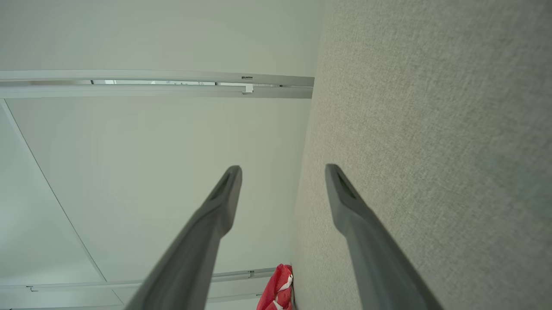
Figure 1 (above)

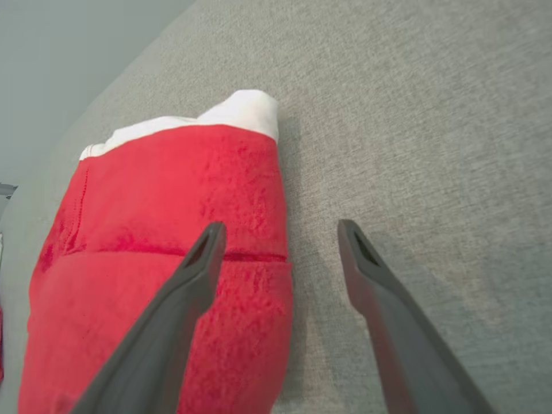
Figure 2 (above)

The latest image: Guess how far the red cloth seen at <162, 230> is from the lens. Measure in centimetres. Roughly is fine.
15
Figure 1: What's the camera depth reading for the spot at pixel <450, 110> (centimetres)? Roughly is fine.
11
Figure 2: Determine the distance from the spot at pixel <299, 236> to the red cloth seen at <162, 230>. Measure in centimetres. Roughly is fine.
7
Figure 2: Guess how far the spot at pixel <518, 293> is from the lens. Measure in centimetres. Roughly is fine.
10
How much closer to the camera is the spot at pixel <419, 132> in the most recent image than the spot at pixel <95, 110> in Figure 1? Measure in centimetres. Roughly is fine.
55
